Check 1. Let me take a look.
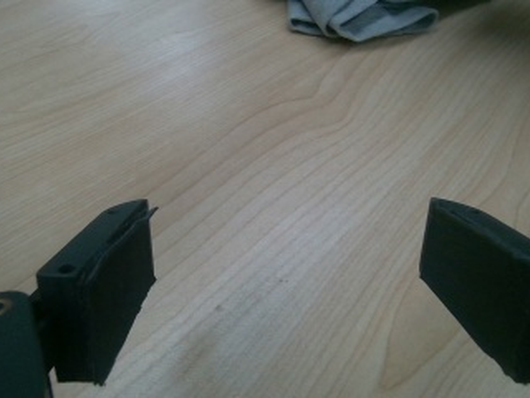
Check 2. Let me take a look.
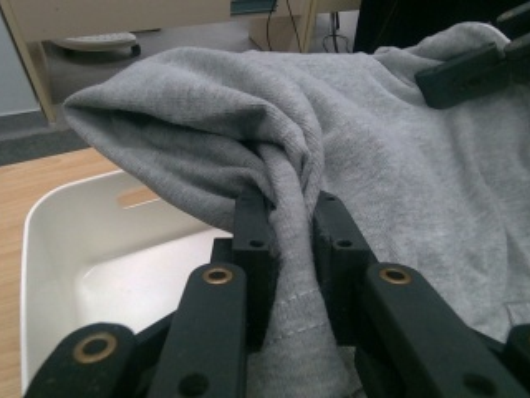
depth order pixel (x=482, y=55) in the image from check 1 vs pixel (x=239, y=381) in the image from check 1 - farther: pixel (x=482, y=55) in the image from check 1
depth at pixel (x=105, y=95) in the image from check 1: 0.212 meters
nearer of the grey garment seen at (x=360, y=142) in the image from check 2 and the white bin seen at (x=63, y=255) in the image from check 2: the grey garment
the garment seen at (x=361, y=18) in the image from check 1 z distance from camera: 0.235 meters
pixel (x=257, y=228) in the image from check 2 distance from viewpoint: 0.087 meters
